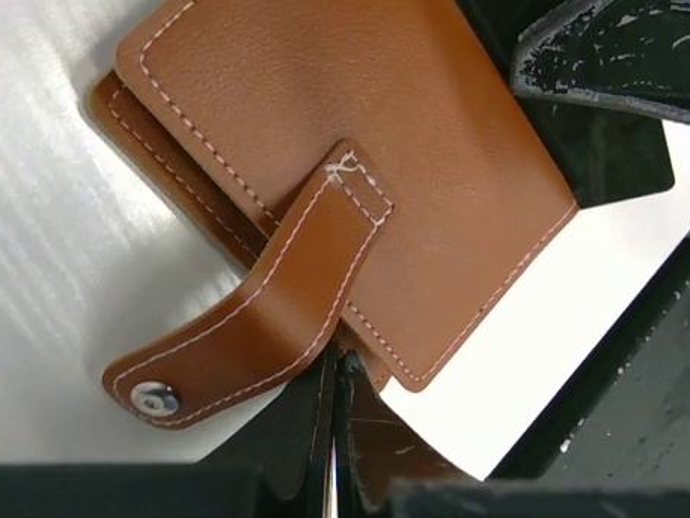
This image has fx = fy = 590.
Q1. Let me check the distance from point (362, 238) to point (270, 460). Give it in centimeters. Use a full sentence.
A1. A string stretched from point (362, 238) to point (270, 460) would measure 6.1 centimeters.

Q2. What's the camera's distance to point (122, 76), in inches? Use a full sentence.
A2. From where the picture was taken, point (122, 76) is about 4.1 inches away.

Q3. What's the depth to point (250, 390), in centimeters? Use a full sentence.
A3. Point (250, 390) appears at a camera distance of 11.8 centimeters.

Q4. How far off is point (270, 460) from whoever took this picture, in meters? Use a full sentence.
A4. Point (270, 460) is at a depth of 0.077 meters.

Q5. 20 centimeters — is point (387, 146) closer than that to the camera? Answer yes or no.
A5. yes

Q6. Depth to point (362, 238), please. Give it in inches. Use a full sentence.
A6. In this image, the depth of point (362, 238) is roughly 5.1 inches.

